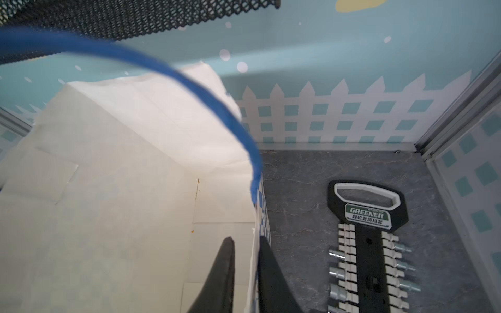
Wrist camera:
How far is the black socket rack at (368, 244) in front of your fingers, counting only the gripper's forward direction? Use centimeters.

13.4 cm

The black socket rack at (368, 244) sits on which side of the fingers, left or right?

right

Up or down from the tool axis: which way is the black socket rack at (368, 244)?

down

